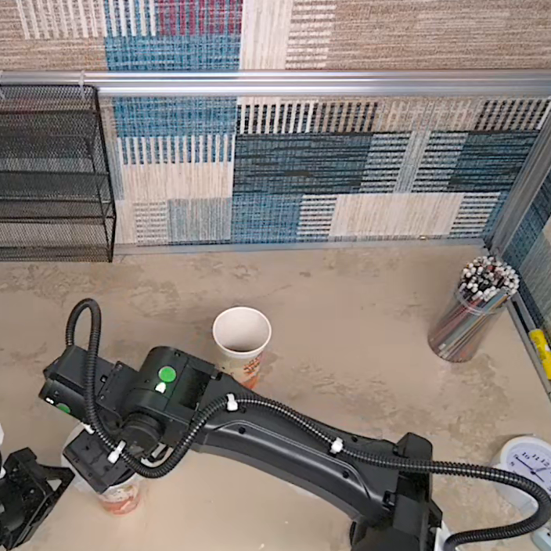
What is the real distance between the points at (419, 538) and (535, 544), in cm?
51.3
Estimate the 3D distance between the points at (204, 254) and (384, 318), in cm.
37.9
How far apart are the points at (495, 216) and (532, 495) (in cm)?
92.5
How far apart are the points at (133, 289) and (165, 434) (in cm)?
68.1
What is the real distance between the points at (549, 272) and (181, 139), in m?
0.728
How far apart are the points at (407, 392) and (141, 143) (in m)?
0.644
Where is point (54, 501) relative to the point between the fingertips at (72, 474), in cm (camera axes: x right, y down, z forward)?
-0.4, 0.7, -7.9
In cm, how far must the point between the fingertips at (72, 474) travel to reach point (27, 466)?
10.6
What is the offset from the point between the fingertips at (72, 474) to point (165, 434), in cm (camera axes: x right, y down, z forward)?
12.7, -10.0, -23.2
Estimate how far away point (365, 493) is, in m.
0.488
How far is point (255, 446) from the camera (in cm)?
50.1
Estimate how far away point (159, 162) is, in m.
1.115
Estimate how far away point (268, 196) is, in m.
1.191
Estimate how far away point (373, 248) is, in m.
1.238
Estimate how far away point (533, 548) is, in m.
0.851
